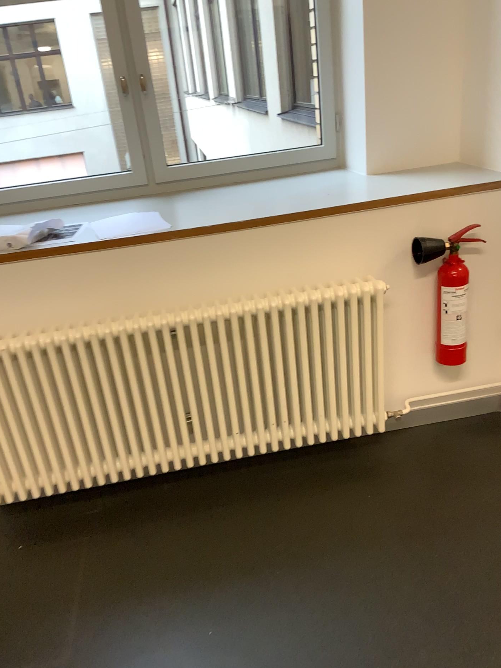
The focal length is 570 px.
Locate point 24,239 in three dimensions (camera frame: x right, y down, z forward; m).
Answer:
(-0.76, -0.32, 1.91)

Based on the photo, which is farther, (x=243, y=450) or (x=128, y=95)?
(x=128, y=95)

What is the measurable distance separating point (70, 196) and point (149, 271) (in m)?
0.84

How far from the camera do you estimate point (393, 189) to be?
2118 millimetres

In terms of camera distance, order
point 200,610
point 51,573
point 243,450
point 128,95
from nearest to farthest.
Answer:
1. point 200,610
2. point 51,573
3. point 243,450
4. point 128,95

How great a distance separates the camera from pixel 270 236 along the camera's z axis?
1.96 m

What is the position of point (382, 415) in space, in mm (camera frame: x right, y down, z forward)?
(503, 312, 2164)

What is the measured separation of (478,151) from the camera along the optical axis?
2.28m

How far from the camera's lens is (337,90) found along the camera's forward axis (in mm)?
2501

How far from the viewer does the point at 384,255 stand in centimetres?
206

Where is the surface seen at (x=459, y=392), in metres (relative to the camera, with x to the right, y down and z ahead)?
(0.86, 0.24, 2.33)

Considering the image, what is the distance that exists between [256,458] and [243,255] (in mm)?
844

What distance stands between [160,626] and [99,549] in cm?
41

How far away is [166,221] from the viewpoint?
6.64ft

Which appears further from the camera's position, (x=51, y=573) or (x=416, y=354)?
(x=416, y=354)

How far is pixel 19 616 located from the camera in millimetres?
1707

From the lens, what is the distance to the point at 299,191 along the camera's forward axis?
7.48 ft

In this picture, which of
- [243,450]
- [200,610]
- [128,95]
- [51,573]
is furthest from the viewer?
[128,95]

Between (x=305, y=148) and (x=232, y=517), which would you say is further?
(x=305, y=148)

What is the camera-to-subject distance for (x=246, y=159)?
263 cm

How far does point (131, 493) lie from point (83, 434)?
13.1 inches

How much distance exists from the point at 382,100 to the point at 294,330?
106 centimetres

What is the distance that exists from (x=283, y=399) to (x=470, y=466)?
2.41ft
